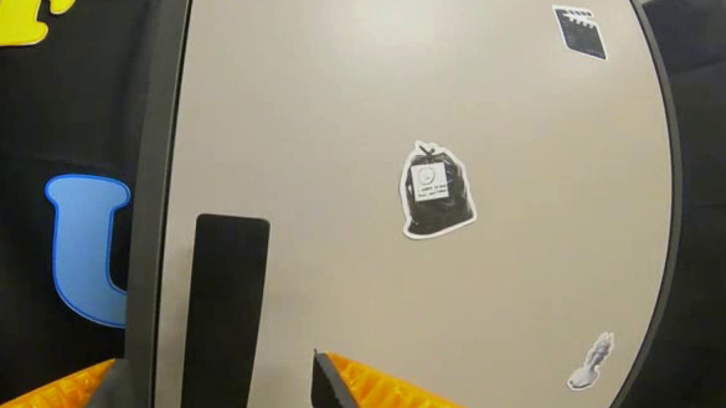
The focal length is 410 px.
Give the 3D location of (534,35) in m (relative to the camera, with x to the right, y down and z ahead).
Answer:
(0.128, -0.121, 0.234)

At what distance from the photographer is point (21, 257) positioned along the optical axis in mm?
521

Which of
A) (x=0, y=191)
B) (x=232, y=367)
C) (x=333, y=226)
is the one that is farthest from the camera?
(x=0, y=191)

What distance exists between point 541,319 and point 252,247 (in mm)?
187

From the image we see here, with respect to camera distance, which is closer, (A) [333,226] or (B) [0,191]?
(A) [333,226]

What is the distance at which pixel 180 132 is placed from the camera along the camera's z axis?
0.600ft

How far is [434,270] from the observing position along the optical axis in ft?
0.688

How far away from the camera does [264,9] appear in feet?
0.640

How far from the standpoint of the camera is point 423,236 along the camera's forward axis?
20.9 cm

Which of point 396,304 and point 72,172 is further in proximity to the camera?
point 72,172

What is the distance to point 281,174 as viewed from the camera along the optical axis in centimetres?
19.3

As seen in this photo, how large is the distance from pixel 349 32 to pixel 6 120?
0.714m

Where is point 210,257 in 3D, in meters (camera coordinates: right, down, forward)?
(-0.065, 0.027, 0.161)

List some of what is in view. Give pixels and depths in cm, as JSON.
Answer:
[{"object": "shut cabinet door", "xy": [413, 221], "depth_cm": 20.8}]

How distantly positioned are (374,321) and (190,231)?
109 millimetres

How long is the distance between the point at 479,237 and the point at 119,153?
0.624 m

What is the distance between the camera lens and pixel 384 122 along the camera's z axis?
0.675 feet

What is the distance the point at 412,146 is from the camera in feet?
0.685
